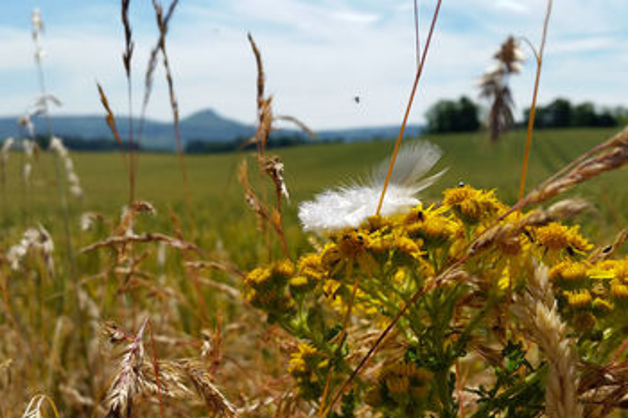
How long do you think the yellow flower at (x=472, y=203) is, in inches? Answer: 0.8 in
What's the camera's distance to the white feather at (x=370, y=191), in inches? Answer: 13.3 in
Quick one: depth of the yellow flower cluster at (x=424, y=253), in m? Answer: 0.306 m
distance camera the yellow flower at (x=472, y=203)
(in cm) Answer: 30.3 cm
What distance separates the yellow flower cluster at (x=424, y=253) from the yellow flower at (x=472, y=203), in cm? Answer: 2.4 cm
